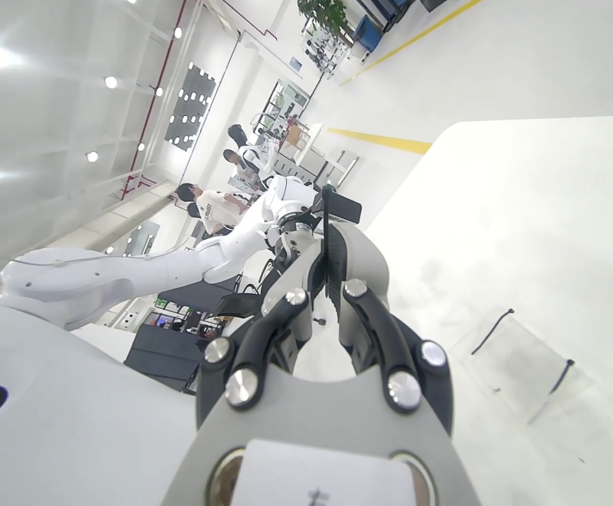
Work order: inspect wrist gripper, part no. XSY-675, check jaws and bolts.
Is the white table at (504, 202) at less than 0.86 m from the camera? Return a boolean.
True
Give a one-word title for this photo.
Robotics
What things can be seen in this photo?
A gripper, a white robot arm, a white tabletop, a clear item with dark strips, some people, a plant and yellow floor lines are in view.
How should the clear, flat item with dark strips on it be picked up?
Gently, by its edge
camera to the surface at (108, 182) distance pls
5.22 m
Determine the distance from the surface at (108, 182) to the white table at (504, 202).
7.50 m
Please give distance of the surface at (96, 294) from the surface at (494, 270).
0.68 m
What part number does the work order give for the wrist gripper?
XSY-675
